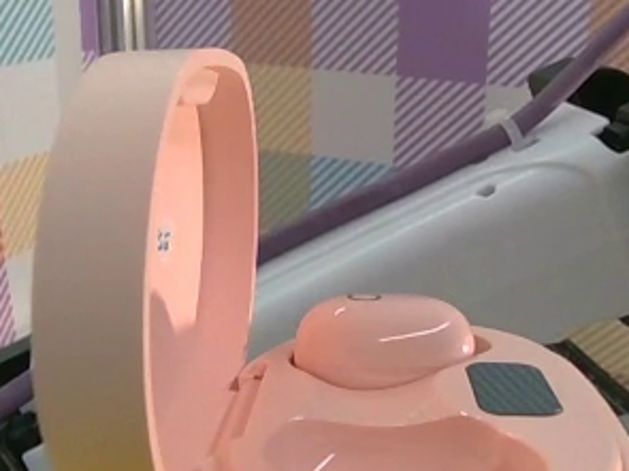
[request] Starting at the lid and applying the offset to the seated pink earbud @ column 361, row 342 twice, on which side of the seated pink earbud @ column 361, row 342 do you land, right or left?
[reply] Right
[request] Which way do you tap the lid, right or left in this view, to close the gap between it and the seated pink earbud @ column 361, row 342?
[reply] Right
